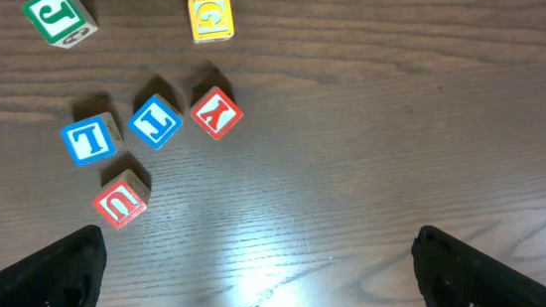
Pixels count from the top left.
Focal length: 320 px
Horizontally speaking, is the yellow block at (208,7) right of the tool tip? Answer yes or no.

no

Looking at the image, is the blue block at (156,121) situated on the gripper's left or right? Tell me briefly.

Looks like left.

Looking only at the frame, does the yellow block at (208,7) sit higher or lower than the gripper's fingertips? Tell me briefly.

The yellow block at (208,7) is higher in the frame.

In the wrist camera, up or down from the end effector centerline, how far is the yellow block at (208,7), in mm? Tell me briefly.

The yellow block at (208,7) is 50 mm up.

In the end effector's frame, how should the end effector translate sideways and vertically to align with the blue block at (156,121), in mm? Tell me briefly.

Move 74 mm left and 27 mm down.

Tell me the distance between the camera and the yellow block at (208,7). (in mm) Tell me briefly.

It's roughly 233 mm from the lens.

